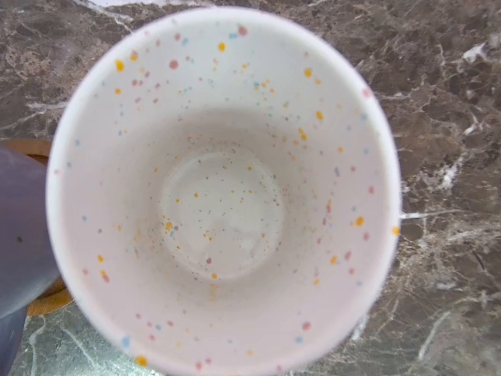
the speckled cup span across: 0.09 m
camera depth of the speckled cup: 0.14 m
